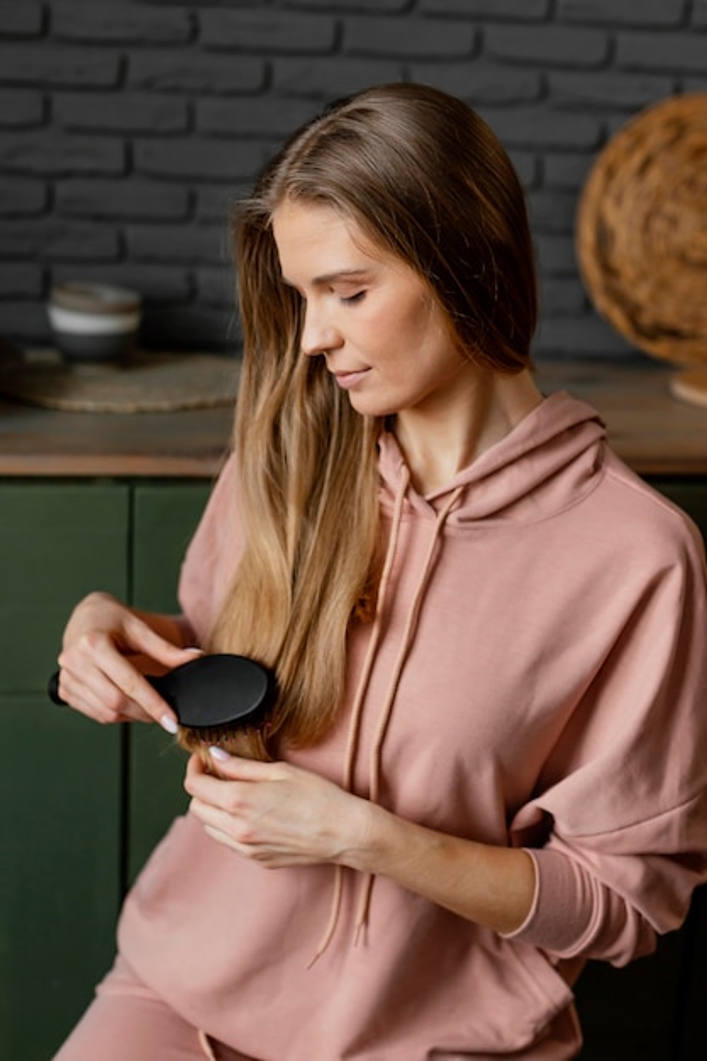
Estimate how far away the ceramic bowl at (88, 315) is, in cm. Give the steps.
Edges: (47, 319), (141, 319)
Physical size: about 12.4 cm
Size in pixels = 141 - 47 = 94 px
Focal length: about 1550 px
Distance from the camera = focal length * physical size / size in pixels = 1550 * 12.4 / 94 = 204.5 cm
